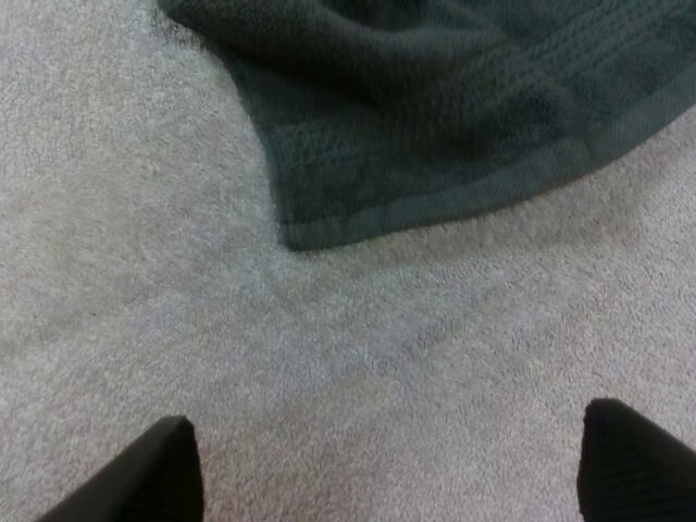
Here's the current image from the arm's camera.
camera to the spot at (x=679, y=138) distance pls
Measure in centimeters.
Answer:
Approximately 33 centimeters.
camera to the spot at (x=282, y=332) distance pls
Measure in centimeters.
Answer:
It's 30 centimeters away.
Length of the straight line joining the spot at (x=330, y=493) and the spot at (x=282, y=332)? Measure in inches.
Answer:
The distance is about 3 inches.
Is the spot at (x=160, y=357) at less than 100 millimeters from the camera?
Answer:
No.
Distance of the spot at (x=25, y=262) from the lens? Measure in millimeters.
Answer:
Depth: 296 millimeters.
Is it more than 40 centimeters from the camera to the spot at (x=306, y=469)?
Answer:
No.
